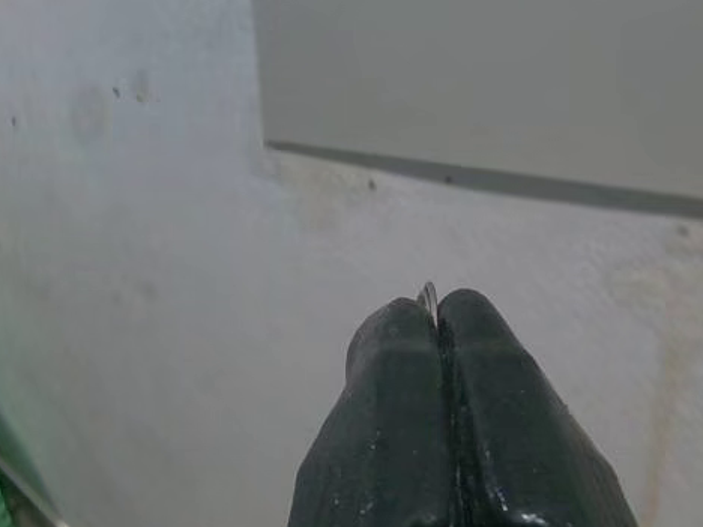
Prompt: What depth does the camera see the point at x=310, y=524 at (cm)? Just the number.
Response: 5.8

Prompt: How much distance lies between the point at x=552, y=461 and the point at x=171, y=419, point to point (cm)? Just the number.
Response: 61.6

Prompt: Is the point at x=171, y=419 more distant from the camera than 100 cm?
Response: no

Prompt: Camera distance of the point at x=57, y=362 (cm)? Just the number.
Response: 81.4

